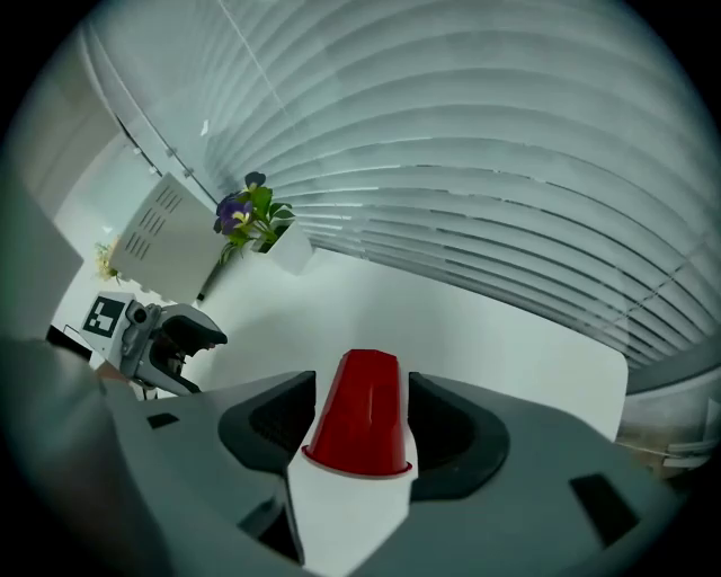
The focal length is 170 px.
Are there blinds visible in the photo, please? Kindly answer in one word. Yes
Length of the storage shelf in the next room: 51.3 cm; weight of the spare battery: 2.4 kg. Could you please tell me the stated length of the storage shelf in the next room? 51.3 cm
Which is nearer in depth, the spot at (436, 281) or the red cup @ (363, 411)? The red cup @ (363, 411).
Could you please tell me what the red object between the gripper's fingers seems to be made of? It seems to be made of smooth, shiny plastic.
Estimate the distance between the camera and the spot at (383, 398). Approx. 10.3 centimetres.
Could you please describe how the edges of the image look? The corners are dark and the view is curved, as if taken through a fisheye lens.
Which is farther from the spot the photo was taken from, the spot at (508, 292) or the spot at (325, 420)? The spot at (508, 292).
